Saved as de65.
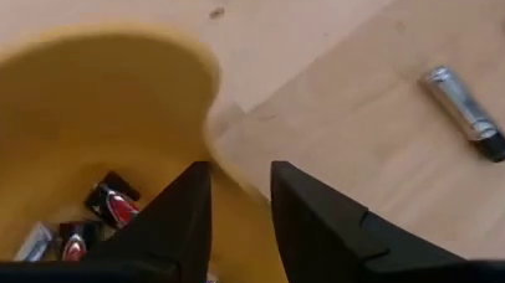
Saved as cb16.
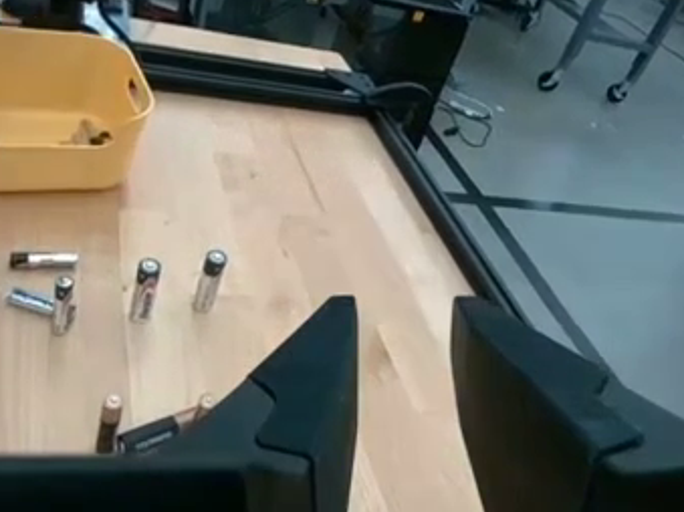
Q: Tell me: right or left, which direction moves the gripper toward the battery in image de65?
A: right
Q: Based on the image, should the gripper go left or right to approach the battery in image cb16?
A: left
